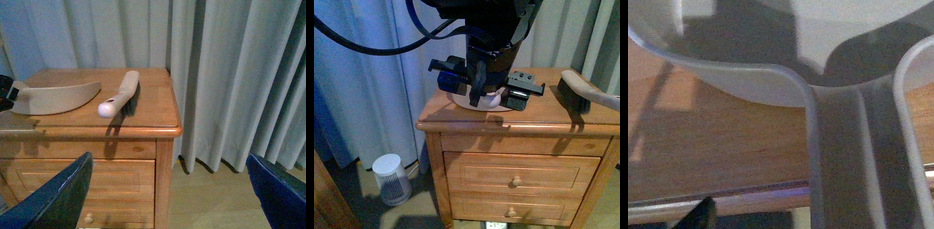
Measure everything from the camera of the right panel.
From the look of it, pixel (778, 129) is 179mm from the camera.
Of pixel (642, 174) and pixel (914, 53), the camera is farther from pixel (642, 174).
The range from the camera to pixel (713, 151) is 183mm.
Pixel (664, 2) lies at roughly 212mm from the camera.
Pixel (745, 21) has a depth from the camera of 204mm.
Relative to the camera, pixel (685, 213) sits at a depth of 181mm.
The real-world distance between pixel (914, 53) and pixel (745, 21) is approximately 123mm.
In the real scene, pixel (713, 151) and pixel (778, 129) are separated by 37mm, point to point.
